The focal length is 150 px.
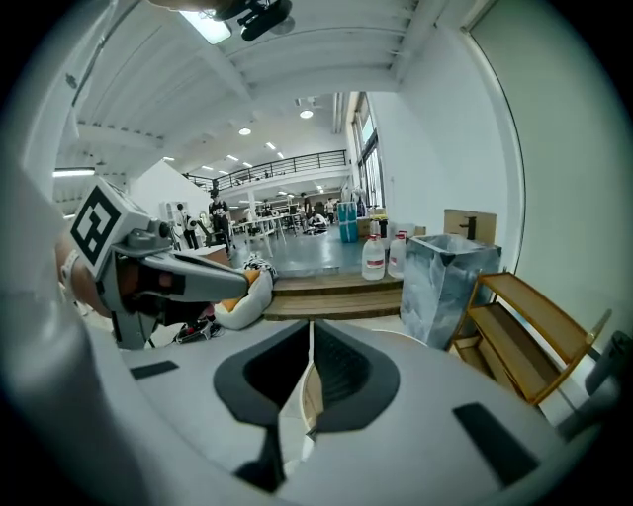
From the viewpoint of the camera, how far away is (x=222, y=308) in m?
1.368

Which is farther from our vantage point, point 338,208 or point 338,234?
point 338,234

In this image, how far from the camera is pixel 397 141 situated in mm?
1825

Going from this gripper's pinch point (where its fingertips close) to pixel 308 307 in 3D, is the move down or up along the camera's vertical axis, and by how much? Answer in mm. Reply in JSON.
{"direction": "down", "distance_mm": 591}

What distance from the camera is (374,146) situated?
3.597 metres

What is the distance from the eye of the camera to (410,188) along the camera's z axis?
1.771m

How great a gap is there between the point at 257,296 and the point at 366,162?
17.512 ft

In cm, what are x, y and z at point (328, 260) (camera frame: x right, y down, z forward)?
(22.2, 19.9, 234.5)

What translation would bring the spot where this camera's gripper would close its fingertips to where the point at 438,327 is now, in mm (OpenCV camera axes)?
(820, 472, 635)

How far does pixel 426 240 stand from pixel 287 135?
7076 millimetres

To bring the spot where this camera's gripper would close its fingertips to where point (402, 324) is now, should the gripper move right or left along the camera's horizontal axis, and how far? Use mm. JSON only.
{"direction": "right", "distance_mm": 824}

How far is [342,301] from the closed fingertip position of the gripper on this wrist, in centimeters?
156.4

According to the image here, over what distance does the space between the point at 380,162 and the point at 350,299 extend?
11.945 feet

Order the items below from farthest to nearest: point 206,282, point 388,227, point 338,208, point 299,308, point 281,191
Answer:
1. point 281,191
2. point 338,208
3. point 388,227
4. point 299,308
5. point 206,282

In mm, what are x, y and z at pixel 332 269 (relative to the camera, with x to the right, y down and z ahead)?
(246, 294, 2015)

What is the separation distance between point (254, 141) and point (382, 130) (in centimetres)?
588.8

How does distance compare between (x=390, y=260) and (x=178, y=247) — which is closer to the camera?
(x=390, y=260)

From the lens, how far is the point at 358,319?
4.491 ft

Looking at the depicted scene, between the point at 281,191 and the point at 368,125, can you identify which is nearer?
the point at 368,125

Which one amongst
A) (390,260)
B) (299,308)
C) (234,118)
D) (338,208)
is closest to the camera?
(299,308)

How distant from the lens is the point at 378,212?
3.083m

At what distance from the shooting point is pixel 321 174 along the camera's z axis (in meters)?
6.327

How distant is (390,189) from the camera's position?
2.495 m

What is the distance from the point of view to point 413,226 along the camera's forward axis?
172.4cm

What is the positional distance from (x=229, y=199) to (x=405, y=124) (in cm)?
795.1

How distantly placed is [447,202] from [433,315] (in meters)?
1.088

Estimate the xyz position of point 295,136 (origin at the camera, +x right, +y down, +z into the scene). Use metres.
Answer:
(-0.874, -4.964, 5.730)
